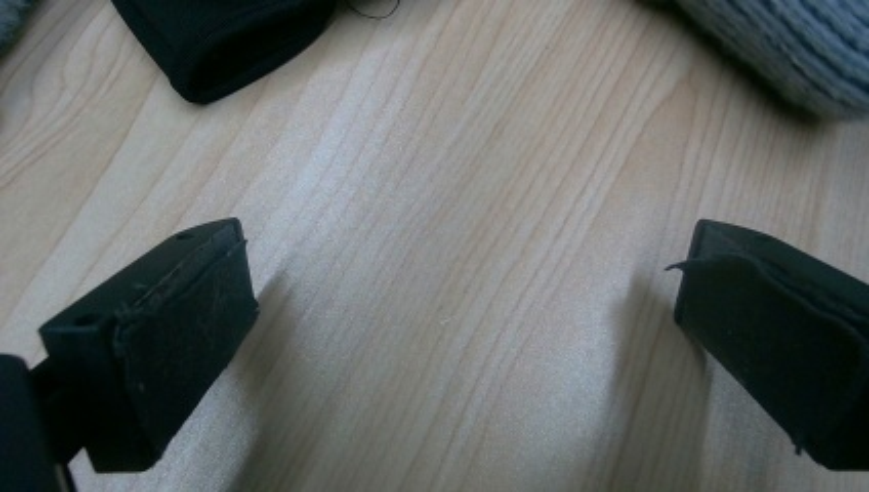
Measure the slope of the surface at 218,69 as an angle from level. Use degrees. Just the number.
32
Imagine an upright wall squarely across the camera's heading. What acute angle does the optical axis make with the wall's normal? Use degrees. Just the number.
67
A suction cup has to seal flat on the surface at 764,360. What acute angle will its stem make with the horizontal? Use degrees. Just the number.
3
